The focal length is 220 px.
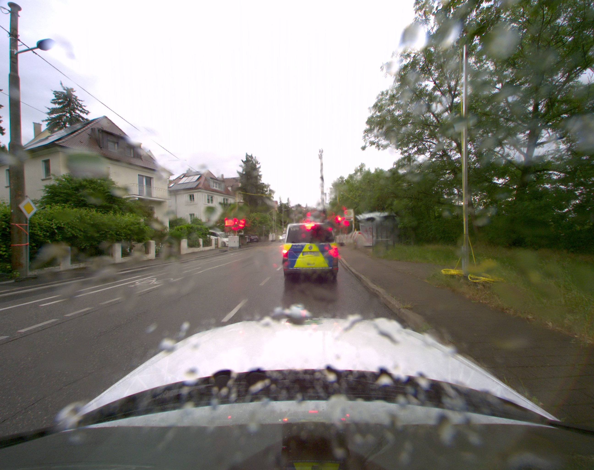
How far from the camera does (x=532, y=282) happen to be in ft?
15.1

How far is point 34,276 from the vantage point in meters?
7.68

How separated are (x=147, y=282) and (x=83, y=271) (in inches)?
179

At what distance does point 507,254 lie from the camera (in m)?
9.73

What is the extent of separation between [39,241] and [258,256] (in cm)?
993

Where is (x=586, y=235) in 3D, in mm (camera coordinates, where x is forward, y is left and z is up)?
(9495, -12180, -85)

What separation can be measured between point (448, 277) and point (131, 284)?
29.8ft

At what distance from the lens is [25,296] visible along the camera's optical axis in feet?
19.3

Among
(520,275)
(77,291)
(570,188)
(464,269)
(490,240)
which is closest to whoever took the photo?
(520,275)

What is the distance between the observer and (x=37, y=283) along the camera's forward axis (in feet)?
23.4

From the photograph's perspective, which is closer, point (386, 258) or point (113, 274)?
point (113, 274)

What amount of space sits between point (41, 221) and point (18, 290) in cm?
363

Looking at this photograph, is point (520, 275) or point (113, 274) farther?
point (113, 274)

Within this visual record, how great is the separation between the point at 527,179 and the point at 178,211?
40029 mm

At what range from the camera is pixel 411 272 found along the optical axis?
306 inches

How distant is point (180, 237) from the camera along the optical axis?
17.6 metres

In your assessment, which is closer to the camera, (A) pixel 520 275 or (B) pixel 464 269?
(A) pixel 520 275

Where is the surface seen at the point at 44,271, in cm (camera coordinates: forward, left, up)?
(862, 995, -145)

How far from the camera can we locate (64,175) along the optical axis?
1654cm

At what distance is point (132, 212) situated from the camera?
1583cm

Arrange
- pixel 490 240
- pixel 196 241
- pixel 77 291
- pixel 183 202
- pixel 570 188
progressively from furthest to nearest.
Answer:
1. pixel 183 202
2. pixel 196 241
3. pixel 490 240
4. pixel 570 188
5. pixel 77 291

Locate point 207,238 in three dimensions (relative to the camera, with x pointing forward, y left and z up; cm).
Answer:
(2192, 925, -44)

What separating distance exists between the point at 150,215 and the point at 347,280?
2135cm
